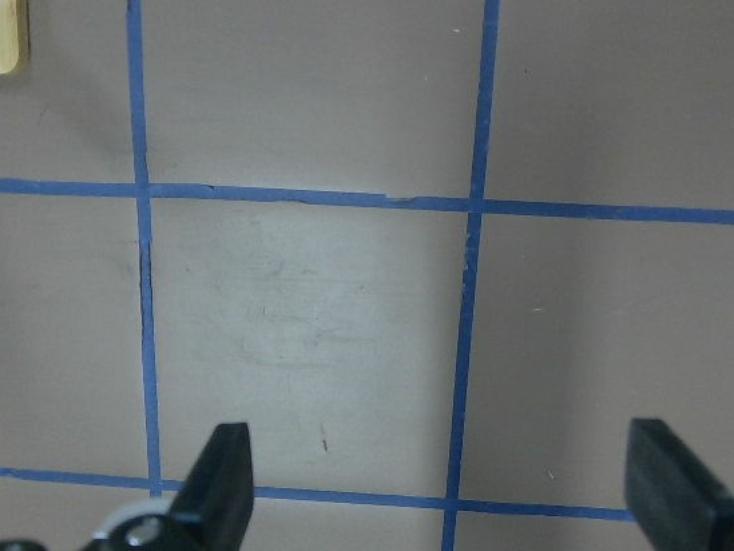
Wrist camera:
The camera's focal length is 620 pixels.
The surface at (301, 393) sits 470 mm from the camera.
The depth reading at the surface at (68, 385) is 483 mm.
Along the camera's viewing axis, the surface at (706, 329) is 438 mm out.
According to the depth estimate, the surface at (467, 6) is 414 mm from the camera.
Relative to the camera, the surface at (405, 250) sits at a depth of 445 mm.
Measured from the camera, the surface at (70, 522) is 503 mm away.
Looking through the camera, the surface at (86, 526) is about 503 mm away.
